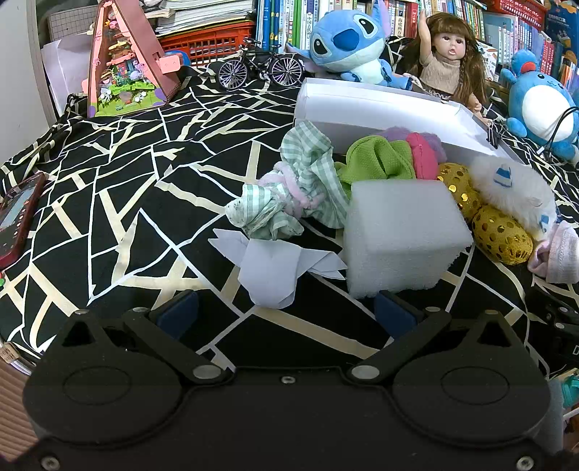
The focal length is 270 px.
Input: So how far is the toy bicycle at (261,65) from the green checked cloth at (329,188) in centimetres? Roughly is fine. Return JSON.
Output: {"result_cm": 46}
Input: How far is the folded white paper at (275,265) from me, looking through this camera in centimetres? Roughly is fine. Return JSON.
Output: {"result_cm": 14}
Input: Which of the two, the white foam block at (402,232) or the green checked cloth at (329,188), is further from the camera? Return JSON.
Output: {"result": "green checked cloth"}
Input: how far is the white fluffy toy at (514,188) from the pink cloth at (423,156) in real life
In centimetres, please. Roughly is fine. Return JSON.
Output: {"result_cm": 8}
